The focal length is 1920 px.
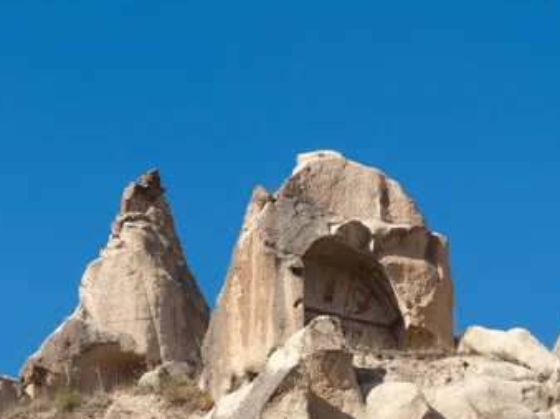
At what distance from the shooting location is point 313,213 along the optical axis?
2452 centimetres

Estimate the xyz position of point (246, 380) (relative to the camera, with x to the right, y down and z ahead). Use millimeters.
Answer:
(-396, 2047, 23013)

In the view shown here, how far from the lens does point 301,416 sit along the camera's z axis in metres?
19.3

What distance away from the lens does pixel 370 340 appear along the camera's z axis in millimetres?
24793

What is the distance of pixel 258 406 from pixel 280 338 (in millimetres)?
4031

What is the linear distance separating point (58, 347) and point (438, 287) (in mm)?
6657

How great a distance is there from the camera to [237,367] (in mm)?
23592

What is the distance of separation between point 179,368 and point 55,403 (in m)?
3.33

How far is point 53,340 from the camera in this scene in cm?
2890

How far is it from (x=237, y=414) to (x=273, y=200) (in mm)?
5134

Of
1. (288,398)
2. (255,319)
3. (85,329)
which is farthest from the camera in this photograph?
(85,329)

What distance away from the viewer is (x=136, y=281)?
30.2 metres

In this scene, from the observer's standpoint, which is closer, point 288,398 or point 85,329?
point 288,398

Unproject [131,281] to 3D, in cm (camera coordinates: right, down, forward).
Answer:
(-234, 113, 3022)

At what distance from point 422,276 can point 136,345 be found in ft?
19.7

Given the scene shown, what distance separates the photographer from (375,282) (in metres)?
25.2

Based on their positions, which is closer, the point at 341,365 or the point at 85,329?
the point at 341,365

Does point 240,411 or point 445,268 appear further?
point 445,268

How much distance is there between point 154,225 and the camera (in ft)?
103

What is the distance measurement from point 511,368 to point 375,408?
2.37 meters

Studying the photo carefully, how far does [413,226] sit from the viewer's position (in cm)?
2496

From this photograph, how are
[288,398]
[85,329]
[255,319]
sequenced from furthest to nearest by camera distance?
[85,329]
[255,319]
[288,398]

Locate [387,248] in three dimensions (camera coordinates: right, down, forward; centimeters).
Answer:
(139, 50, 2485)
